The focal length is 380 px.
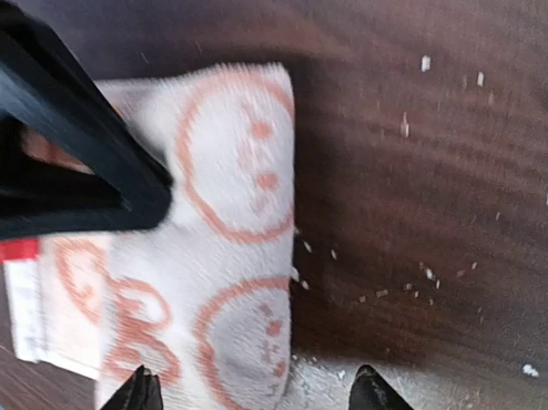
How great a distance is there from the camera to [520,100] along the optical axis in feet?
0.378

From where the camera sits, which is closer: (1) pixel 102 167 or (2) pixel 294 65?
(1) pixel 102 167

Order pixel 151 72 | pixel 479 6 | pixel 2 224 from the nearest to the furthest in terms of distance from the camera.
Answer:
pixel 2 224 < pixel 479 6 < pixel 151 72

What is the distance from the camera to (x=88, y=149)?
93 mm

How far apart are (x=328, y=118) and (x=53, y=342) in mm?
161

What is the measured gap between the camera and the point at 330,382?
135mm

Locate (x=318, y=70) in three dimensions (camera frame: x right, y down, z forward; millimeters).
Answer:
(17, -50, 134)

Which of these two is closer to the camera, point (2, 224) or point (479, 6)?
point (2, 224)

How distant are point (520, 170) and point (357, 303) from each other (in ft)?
0.254

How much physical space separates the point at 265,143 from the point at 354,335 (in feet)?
0.256

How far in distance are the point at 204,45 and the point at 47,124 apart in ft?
0.272

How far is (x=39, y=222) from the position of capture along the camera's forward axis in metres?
0.098

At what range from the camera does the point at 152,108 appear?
0.382 ft

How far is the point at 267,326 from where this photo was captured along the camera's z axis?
11.3 centimetres

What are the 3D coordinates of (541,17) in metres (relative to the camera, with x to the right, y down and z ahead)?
(0.108, -0.072, 0.110)

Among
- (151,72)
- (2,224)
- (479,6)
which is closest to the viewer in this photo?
(2,224)

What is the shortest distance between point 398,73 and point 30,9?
21.2 cm

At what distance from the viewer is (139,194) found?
108 millimetres

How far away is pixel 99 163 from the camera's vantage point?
3.82 inches

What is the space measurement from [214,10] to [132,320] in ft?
0.415

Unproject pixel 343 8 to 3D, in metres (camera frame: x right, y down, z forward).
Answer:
(0.028, -0.076, 0.130)

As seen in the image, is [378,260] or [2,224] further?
[378,260]

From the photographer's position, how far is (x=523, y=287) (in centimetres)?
11.7
